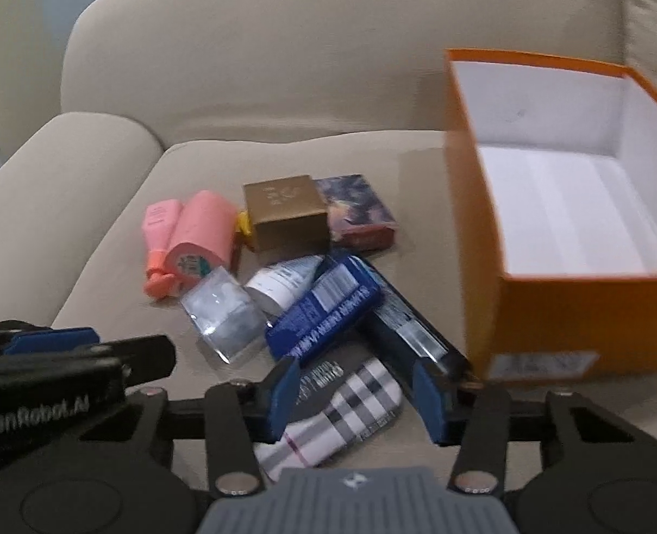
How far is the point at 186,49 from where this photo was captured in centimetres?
49.9

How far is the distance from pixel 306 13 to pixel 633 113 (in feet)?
1.31

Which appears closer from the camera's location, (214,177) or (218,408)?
(218,408)

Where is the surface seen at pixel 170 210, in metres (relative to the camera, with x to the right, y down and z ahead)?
(-0.152, -0.054, 0.367)

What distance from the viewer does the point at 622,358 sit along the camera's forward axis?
0.637 feet

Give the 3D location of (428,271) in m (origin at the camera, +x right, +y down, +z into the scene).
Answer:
(0.079, 0.003, 0.315)

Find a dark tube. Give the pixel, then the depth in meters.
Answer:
[408,332], 0.239 meters

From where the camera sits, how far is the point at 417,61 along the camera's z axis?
43.2cm

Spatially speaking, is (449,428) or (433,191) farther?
(433,191)

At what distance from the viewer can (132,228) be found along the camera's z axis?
1.417ft

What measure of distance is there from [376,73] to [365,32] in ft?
0.18

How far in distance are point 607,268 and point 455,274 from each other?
0.13m

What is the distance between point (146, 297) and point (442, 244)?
27.2 centimetres

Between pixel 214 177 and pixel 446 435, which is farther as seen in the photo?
pixel 214 177

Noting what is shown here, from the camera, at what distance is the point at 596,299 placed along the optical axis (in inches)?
5.91

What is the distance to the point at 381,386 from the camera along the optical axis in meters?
0.24

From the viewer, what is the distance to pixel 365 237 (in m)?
0.31

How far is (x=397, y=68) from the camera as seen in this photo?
44.3cm

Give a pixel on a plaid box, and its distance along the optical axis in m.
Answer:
[340,414], 0.229 m

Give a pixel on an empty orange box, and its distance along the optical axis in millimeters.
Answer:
(615, 251), 286 millimeters
